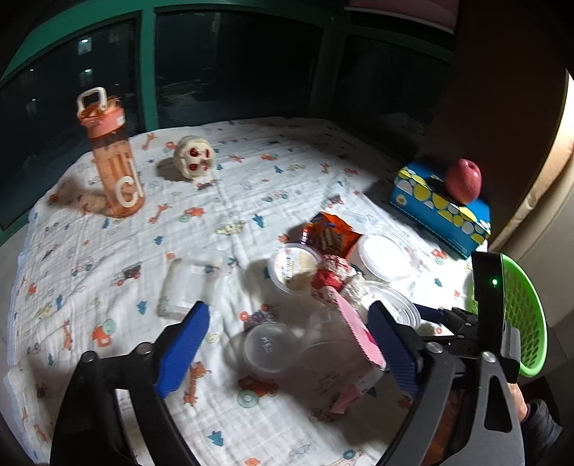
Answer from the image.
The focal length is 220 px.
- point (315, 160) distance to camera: 52.1 centimetres.
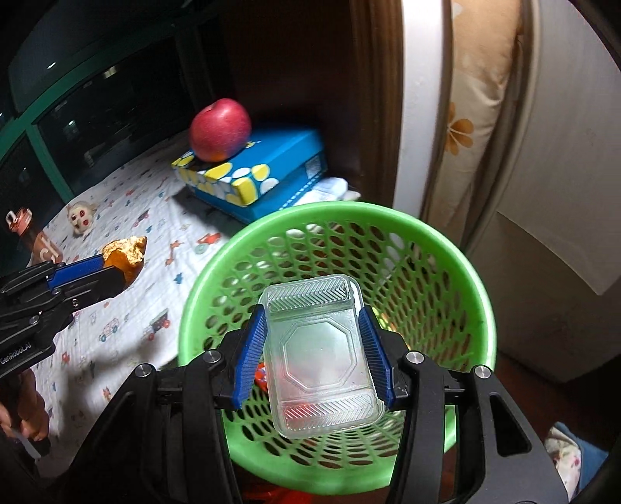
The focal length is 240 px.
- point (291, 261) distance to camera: 29.4 centimetres.
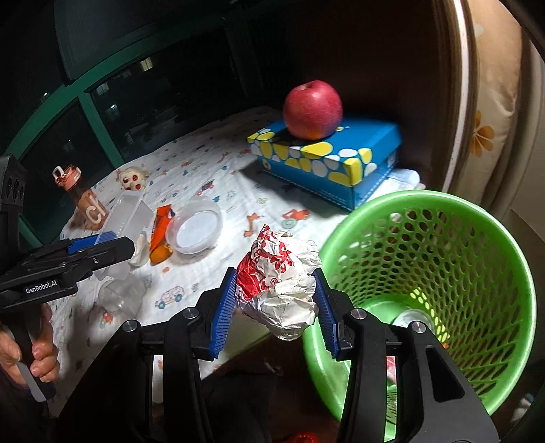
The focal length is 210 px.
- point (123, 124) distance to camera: 56.3 centimetres.
